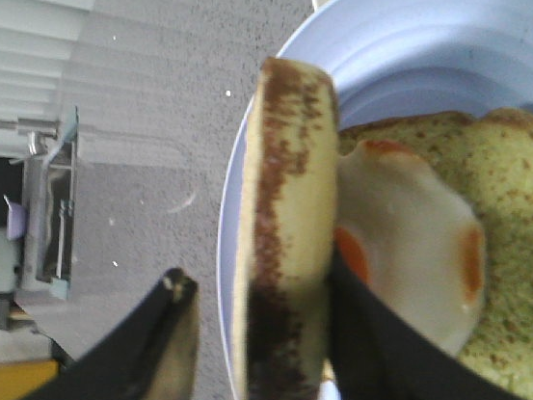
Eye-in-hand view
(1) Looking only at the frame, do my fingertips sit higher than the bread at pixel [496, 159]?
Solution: no
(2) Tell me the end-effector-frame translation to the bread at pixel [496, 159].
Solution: 6.9 centimetres to the right, 2.6 centimetres up and 3.2 centimetres forward
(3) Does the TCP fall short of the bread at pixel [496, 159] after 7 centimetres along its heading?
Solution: no
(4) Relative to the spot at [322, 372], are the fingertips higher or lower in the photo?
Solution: higher
